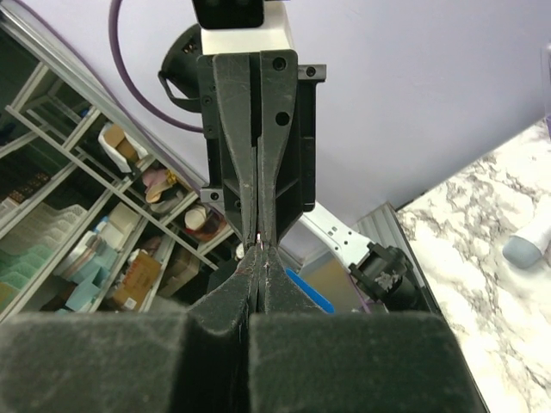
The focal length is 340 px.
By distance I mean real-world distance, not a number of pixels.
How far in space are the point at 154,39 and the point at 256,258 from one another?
2.110ft

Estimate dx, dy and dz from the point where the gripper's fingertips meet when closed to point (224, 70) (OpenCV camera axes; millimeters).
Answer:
(-25, -99, 44)

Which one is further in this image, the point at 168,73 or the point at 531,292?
the point at 531,292

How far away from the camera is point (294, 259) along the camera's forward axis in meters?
0.94

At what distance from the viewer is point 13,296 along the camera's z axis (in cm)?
172.2

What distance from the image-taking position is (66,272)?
6.929 feet

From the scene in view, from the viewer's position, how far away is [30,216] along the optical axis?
86.98 inches

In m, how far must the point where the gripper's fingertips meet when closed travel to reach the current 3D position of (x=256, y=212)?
0.02

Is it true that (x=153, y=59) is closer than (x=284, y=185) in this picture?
No

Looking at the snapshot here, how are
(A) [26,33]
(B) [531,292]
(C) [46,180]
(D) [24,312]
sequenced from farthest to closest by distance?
(C) [46,180], (D) [24,312], (A) [26,33], (B) [531,292]

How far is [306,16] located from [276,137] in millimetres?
546

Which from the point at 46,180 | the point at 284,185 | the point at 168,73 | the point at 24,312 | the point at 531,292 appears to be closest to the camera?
the point at 284,185

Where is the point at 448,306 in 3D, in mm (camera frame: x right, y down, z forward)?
(288, 166, 565)

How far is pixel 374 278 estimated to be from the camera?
54.1 cm

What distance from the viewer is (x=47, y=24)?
0.61 metres

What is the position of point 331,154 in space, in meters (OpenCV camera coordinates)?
(0.124, -0.125, 0.787)

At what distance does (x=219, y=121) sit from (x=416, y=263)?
0.58 metres

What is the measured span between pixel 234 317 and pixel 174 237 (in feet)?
9.20

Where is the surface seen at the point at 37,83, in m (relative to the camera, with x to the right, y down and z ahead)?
(-1.613, -0.841, 2.240)

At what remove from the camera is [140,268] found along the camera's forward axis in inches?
93.59

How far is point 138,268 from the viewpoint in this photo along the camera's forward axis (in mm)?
2361

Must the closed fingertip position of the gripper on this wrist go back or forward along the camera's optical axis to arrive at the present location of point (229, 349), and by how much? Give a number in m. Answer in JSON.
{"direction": "back", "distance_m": 0.102}

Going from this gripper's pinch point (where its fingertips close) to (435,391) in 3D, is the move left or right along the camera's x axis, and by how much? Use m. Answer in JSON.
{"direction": "right", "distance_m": 0.020}

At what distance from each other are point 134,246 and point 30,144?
102.2 centimetres

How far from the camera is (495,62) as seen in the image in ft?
2.18

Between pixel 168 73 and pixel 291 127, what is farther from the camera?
pixel 168 73

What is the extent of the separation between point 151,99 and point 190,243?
2255mm
